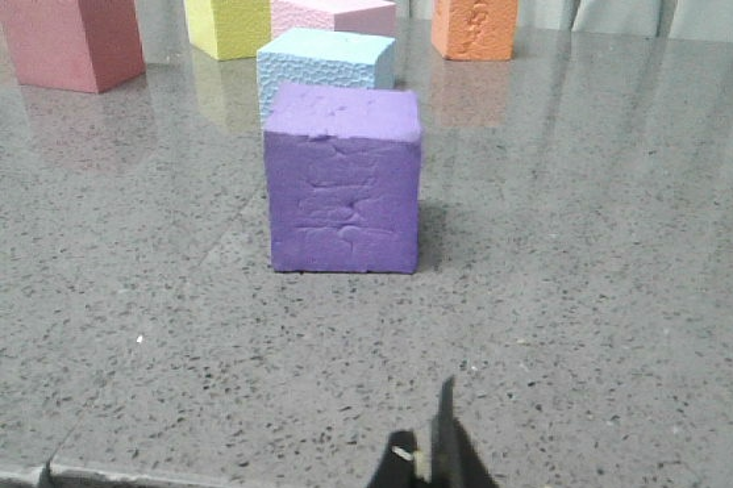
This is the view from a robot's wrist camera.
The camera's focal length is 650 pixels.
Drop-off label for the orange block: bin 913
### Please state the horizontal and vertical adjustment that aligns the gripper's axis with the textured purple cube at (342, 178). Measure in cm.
left by 3.2, up by 2.8

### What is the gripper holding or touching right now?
The gripper doesn't appear to be holding or touching anything.

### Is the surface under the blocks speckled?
Yes, it's speckled.

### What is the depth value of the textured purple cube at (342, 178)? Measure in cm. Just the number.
24.5

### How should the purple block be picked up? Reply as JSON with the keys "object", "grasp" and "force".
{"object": "purple block", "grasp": "close on the left and right sides", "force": "gentle"}

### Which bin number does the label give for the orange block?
Bin 913

